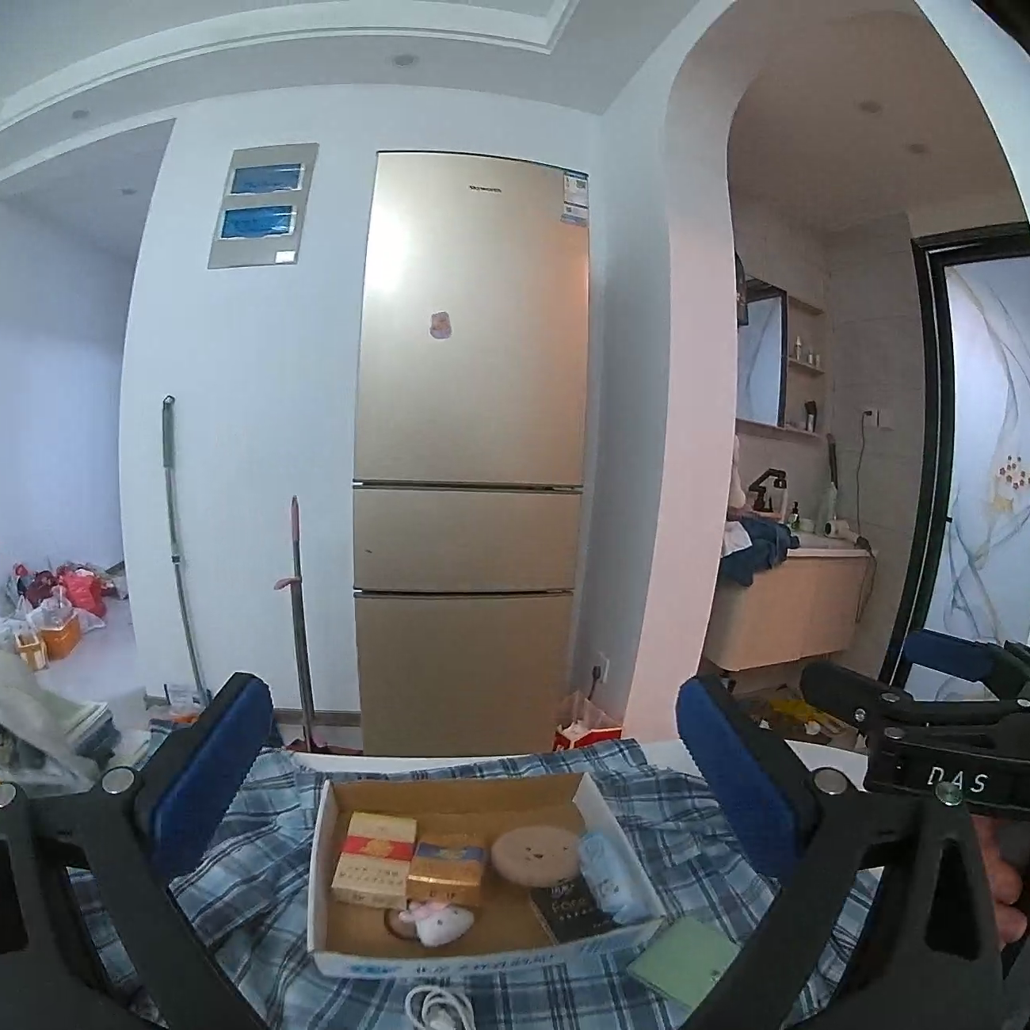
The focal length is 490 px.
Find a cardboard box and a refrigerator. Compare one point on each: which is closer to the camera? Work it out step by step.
Cardboard box: at (350, 942), depth ≈ 24.6 cm
Refrigerator: at (478, 248), depth ≈ 96.6 cm
Compare the depths: 24.6 < 96.6
Closer to the camera: cardboard box
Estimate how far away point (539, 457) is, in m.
1.088
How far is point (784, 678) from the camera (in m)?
1.977
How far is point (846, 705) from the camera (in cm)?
12.9
